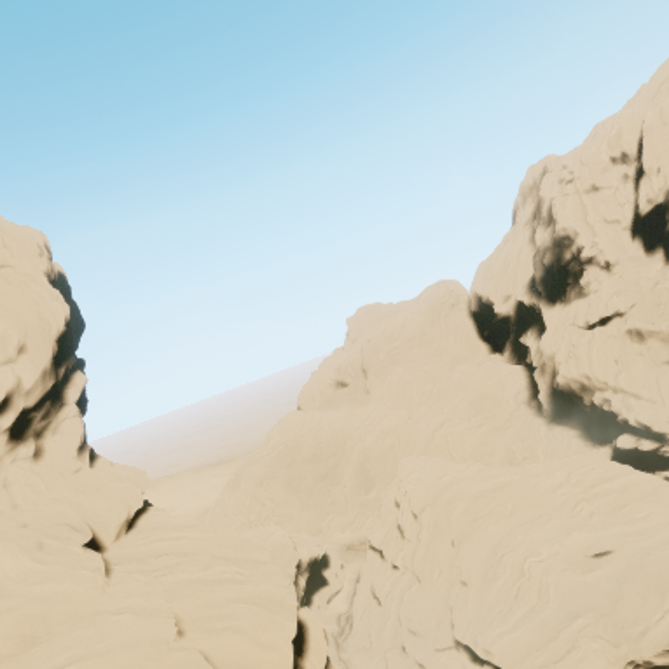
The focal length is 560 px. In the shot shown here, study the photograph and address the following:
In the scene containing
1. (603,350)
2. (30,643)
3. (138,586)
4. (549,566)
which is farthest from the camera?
(603,350)

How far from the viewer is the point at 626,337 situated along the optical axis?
6582 centimetres

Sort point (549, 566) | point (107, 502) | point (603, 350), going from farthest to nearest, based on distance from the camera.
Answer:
point (603, 350) > point (549, 566) > point (107, 502)

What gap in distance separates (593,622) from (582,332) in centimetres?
3682

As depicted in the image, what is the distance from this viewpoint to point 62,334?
1213 inches

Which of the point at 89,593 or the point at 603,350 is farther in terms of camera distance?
the point at 603,350

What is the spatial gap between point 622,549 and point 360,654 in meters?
23.5

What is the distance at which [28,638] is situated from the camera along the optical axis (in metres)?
22.1

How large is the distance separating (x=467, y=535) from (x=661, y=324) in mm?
33692

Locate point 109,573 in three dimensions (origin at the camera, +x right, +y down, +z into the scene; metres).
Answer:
(-11.04, 11.64, 26.33)

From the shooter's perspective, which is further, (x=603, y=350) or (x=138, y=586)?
(x=603, y=350)

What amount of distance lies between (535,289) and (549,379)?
42.7 feet

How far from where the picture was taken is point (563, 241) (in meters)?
70.1

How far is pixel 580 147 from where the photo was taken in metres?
69.3

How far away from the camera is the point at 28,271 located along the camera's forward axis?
1254 inches

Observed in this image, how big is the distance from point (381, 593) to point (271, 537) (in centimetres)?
1104

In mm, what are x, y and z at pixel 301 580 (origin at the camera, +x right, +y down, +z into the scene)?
(-3430, 23362, 53385)

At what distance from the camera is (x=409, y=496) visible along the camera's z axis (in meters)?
52.9

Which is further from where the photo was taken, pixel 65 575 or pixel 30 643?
pixel 65 575

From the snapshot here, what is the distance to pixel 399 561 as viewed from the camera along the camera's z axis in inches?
2036

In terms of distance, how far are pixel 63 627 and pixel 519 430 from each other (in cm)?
6735

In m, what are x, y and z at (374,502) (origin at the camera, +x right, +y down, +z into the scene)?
(5.17, 23.50, 79.83)

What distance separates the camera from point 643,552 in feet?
142
